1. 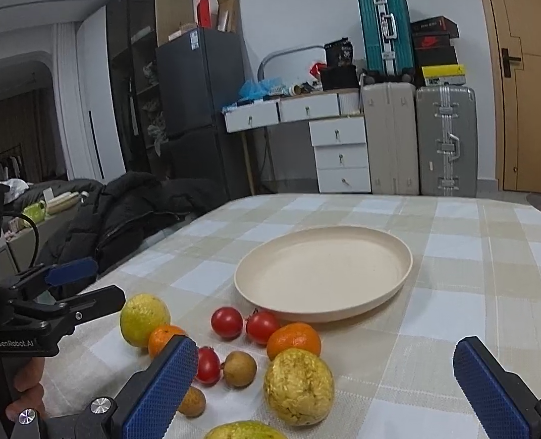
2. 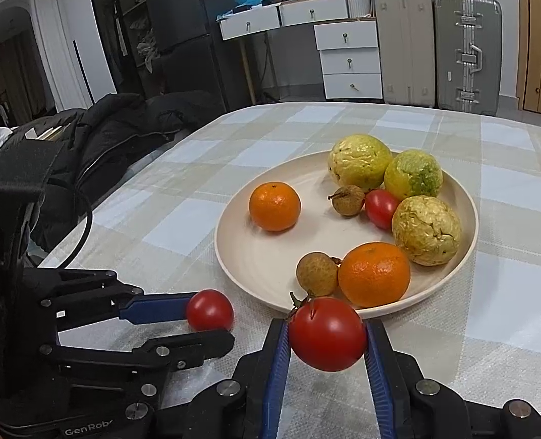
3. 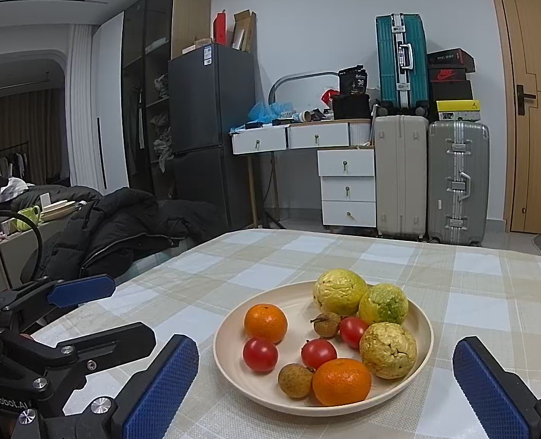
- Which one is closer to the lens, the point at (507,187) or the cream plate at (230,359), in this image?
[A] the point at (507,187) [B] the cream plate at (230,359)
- [B]
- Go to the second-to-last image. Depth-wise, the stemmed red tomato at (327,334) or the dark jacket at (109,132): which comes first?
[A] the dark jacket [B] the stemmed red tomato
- [B]
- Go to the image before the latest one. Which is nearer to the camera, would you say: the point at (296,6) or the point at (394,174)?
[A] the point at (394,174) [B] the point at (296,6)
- [A]
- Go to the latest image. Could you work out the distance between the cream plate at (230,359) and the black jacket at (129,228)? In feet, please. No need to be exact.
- 2 feet.
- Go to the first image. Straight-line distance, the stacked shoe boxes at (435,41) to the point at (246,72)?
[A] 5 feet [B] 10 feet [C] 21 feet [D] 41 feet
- [A]
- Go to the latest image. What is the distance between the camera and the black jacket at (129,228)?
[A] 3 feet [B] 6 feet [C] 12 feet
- [A]
